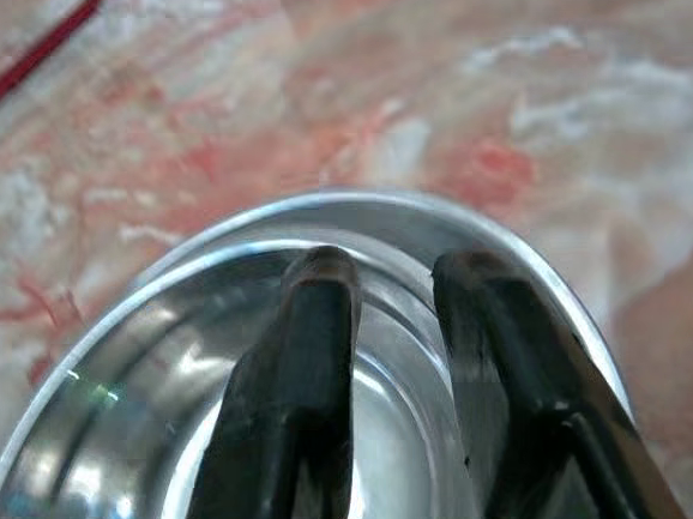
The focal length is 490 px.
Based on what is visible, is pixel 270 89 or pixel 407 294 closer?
pixel 407 294

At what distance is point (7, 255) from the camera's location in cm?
31.6

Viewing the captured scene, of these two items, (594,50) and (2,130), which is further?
(2,130)

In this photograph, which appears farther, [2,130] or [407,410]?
[2,130]

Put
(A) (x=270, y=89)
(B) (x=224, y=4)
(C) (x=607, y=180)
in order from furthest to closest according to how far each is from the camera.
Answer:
(B) (x=224, y=4), (A) (x=270, y=89), (C) (x=607, y=180)

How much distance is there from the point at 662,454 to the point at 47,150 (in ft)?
1.490

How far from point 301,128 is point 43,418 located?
7.58 inches

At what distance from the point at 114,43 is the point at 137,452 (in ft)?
1.619

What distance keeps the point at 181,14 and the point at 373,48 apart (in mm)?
285

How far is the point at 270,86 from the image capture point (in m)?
0.322

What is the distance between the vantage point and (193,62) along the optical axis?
15.66 inches

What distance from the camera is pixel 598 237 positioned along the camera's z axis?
168 mm

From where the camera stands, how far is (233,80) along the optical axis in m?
0.348

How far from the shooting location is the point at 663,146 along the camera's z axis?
18.1cm

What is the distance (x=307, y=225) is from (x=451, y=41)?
0.180 m

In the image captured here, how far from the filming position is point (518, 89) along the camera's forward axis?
231 millimetres

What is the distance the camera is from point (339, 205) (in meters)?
0.164

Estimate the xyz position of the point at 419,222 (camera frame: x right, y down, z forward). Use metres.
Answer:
(0.024, -0.013, 0.163)

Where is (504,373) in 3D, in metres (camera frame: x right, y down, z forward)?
(0.021, 0.015, 0.062)

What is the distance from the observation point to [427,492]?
12.8 cm

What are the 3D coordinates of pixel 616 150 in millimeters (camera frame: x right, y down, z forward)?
(109, -44, 188)

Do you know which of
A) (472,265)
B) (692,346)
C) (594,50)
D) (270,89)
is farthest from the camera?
(270,89)

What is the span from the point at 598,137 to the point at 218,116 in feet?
0.771
